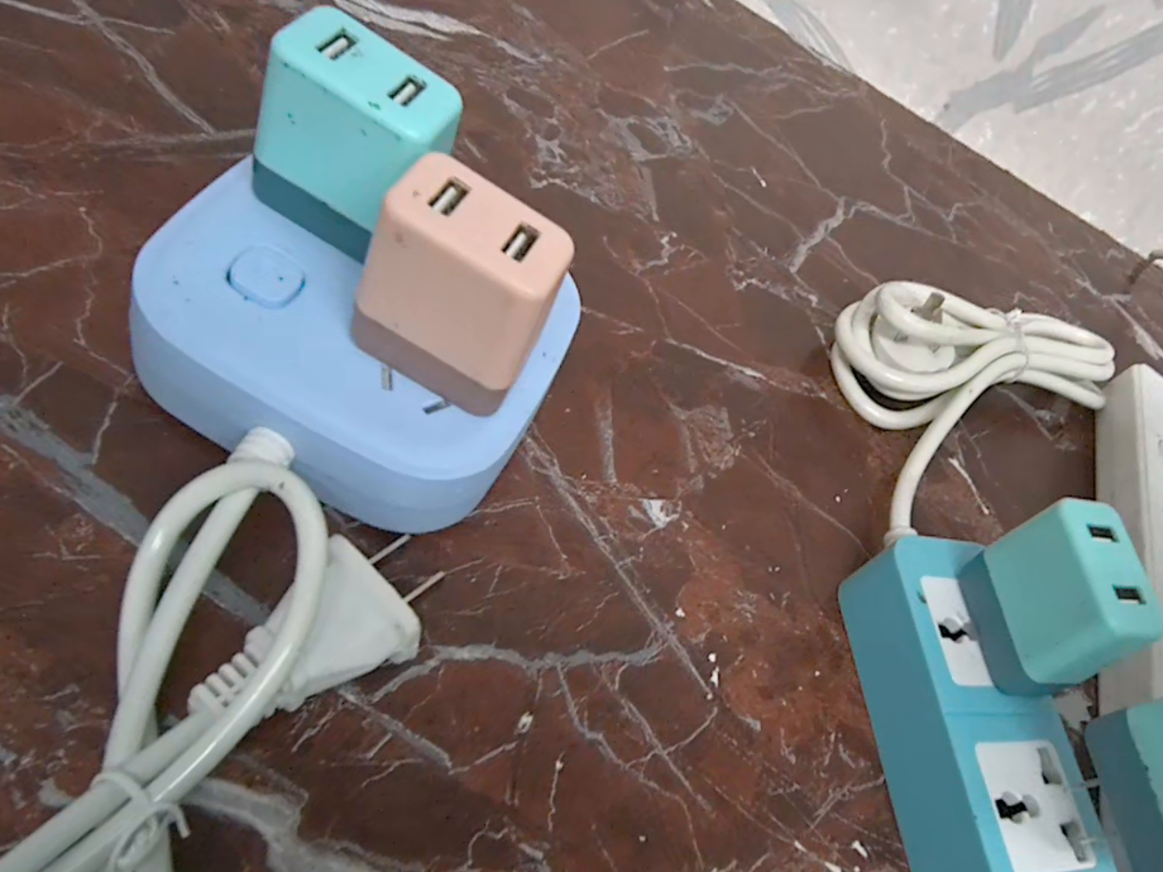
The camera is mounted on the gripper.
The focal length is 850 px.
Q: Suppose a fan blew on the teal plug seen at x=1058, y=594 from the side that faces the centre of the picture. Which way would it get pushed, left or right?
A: Right.
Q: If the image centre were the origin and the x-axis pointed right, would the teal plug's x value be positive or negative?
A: Positive.
